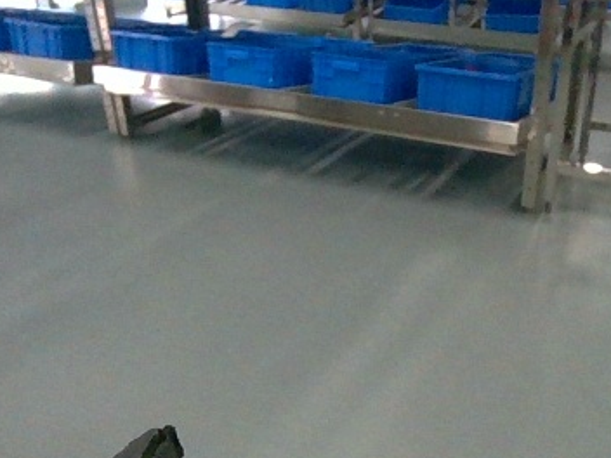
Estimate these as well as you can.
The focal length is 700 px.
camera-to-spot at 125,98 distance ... 3.24 metres
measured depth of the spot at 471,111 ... 2.29 metres
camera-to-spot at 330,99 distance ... 2.52 metres
